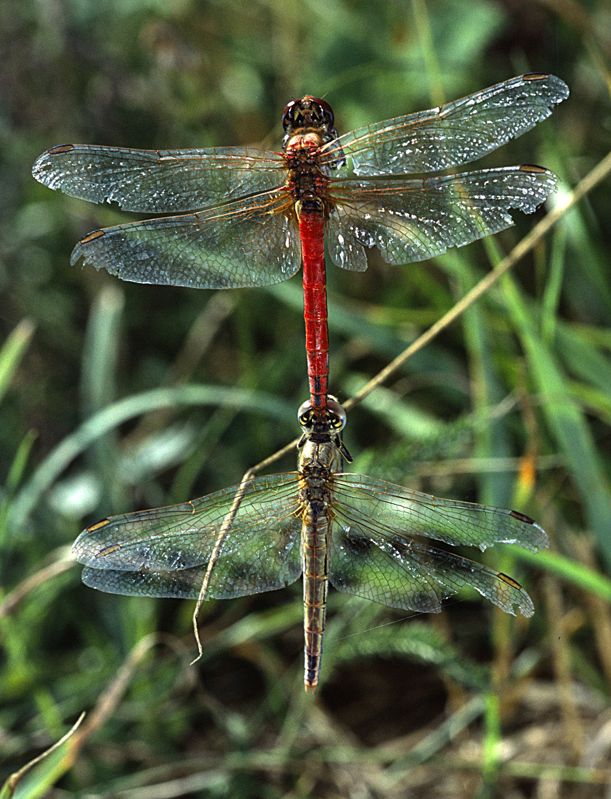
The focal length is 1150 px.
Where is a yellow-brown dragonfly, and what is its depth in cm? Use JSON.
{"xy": [309, 541], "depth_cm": 14.2}
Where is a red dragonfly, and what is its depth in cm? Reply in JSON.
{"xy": [308, 197], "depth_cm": 13.8}
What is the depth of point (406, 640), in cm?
16.5
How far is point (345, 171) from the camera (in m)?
0.140
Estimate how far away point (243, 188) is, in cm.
14.1
